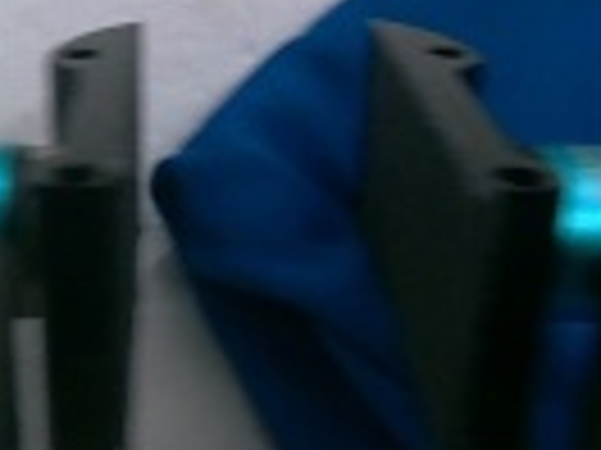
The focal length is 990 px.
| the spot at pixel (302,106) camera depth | 10.7 centimeters |
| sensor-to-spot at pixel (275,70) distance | 11.5 centimeters |
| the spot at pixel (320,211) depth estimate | 10.3 centimeters |
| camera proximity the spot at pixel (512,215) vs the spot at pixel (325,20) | The spot at pixel (512,215) |
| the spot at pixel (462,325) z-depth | 8.3 centimeters |
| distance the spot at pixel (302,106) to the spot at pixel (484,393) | 3.8 centimeters |
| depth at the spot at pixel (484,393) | 8.3 centimeters |
